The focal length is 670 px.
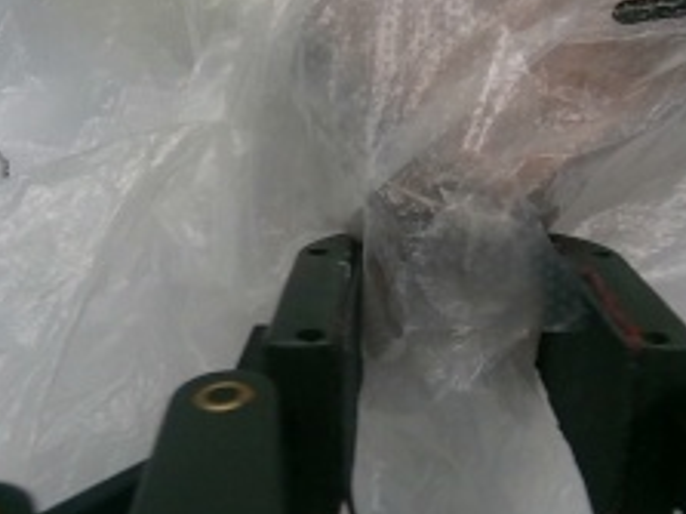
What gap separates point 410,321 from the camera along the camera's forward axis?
0.334 feet

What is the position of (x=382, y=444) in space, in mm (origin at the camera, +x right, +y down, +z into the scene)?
(6, 29, 103)

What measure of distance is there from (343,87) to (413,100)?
0.51 inches

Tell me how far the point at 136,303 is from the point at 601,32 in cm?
11.3

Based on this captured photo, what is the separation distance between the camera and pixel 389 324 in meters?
0.103

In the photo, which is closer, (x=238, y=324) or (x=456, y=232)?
(x=456, y=232)

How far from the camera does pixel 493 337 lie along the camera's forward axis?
10.1 cm

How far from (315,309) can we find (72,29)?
13.9cm

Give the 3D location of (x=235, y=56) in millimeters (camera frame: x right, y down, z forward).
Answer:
(-26, -48, 162)

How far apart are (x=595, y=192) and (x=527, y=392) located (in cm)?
5.5

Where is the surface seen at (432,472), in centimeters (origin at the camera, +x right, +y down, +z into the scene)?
(1.4, 3.4, 10.4)

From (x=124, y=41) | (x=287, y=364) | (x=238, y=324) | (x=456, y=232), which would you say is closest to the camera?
(x=287, y=364)

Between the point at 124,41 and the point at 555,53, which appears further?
the point at 124,41

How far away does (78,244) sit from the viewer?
5.65 inches

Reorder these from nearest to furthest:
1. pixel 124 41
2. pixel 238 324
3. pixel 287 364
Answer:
pixel 287 364, pixel 238 324, pixel 124 41

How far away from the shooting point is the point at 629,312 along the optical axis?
7.6 cm

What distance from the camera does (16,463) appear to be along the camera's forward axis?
0.114 metres

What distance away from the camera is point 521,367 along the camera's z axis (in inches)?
4.06

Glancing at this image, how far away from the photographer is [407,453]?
10.4 cm

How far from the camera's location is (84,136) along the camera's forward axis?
16.5 centimetres

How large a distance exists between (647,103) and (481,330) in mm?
74

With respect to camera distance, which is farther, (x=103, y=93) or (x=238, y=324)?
(x=103, y=93)
